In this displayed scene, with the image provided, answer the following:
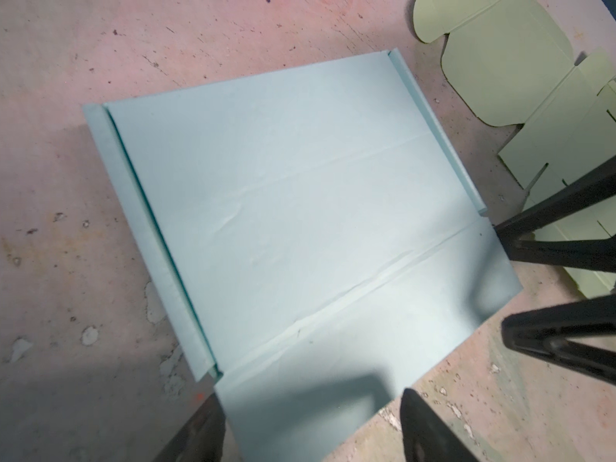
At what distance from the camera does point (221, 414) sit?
8.2cm

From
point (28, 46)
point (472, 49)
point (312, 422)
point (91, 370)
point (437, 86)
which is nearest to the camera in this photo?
point (312, 422)

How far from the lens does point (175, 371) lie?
11.4 cm

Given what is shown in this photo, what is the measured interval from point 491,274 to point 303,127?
0.112 metres

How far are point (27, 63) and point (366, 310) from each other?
7.91 inches

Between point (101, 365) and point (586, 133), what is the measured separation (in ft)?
1.408

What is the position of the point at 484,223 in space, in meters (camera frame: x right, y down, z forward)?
(0.091, -0.003, 0.134)

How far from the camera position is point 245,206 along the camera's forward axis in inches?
4.03

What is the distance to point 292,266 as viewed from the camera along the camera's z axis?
0.100 meters

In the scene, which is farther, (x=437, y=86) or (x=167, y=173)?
(x=437, y=86)

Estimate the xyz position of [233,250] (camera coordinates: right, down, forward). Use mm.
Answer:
(-27, 7, 95)

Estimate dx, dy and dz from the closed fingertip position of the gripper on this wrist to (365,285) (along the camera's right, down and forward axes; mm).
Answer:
(24, -37, 16)

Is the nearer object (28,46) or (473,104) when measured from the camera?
(28,46)

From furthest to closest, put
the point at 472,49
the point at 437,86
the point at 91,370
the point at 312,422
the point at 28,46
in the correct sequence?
the point at 472,49 → the point at 437,86 → the point at 28,46 → the point at 91,370 → the point at 312,422

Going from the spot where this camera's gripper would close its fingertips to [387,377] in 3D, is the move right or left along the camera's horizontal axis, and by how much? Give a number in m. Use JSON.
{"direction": "right", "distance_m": 0.031}

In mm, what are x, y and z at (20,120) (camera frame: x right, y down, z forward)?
(-137, -49, 130)

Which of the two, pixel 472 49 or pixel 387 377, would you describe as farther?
pixel 472 49

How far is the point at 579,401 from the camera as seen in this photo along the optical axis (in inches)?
6.70

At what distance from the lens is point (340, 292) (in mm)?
102

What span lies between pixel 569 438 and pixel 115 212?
0.990 ft

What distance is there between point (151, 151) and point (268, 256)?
0.184ft

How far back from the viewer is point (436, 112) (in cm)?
21.5

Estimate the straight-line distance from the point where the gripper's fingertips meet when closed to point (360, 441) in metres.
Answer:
0.061

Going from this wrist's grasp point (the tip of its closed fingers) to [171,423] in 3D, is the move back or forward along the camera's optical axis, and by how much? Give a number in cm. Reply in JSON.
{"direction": "forward", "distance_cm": 1.8}

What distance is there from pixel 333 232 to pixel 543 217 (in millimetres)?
108

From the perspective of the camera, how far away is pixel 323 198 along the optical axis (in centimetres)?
11.3

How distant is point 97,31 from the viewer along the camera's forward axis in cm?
15.5
